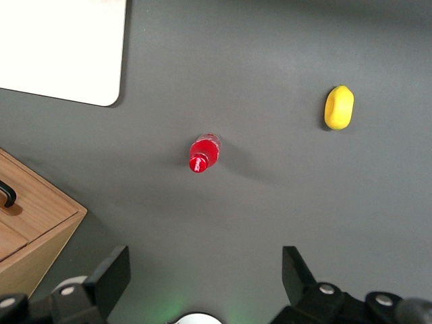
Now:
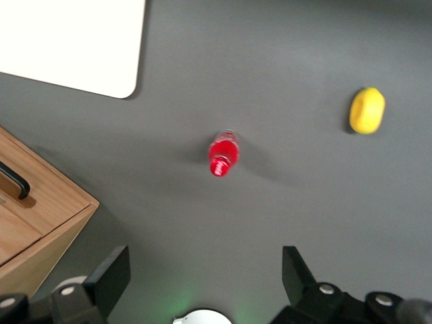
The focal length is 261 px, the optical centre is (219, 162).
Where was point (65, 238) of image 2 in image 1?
[52, 245]
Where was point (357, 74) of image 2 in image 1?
[328, 74]
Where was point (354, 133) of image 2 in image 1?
[329, 129]
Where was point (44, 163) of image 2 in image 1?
[31, 173]
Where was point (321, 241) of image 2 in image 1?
[306, 237]
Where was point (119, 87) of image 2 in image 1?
[103, 95]
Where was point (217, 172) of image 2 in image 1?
[196, 168]
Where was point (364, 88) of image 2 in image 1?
[335, 86]
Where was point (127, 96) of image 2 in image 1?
[111, 103]
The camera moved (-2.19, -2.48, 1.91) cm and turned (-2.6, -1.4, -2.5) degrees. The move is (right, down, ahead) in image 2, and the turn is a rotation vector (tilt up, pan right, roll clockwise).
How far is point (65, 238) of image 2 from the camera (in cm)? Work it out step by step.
Match in image 1: (52, 245)
Lens distortion: small
Corrected for the turn = (52, 245) rotated by (2.6, 1.4, 2.5) degrees = (60, 224)
Parallax in y = 224 - 238 = -14 px
Pixels from centre = 224 - 162 = 62 px
Depth = (focal length * move down - pixels from centre * move ahead) / parallax = (261 * (-2.48) - 62 * 1.91) / (-14) = (-647.28 - 118.42) / (-14) = -765.7 / (-14) = 54.7 cm
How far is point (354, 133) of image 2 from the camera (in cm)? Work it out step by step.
Match in image 1: (329, 129)
Lens distortion: small
Corrected for the turn = (329, 129) rotated by (2.6, 1.4, 2.5) degrees = (339, 122)
Parallax in x = 339 - 354 = -15 px
Pixels from centre = 339 - 219 = 120 px
Depth = (focal length * move right - pixels from centre * move ahead) / parallax = (261 * (-2.19) - 120 * 1.91) / (-15) = (-571.59 - 229.2) / (-15) = -800.79 / (-15) = 53.4 cm
